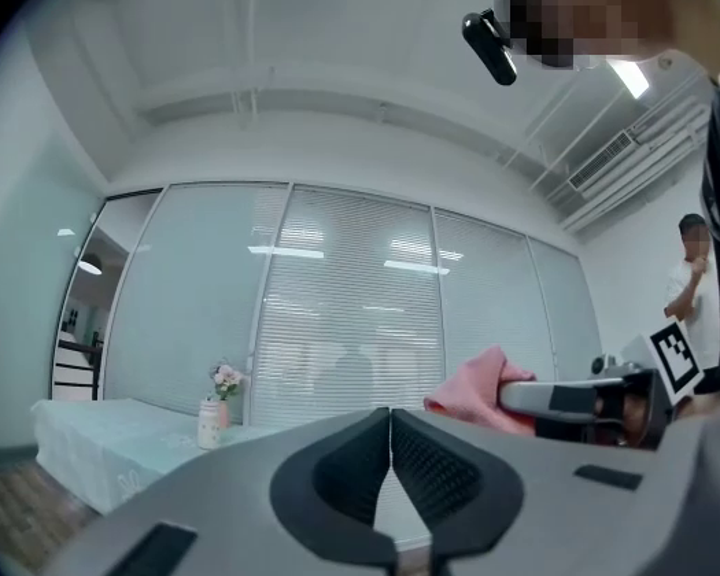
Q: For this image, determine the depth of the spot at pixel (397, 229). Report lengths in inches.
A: 56.5 inches.
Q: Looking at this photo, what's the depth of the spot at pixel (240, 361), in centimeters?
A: 100.3 centimeters.
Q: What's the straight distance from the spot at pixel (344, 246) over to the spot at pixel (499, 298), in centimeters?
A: 118.4 centimeters.
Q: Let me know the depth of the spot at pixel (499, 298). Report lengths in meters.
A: 1.329 meters.
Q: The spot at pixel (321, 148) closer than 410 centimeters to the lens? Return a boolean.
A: True
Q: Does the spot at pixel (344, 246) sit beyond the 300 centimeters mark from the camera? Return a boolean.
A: False
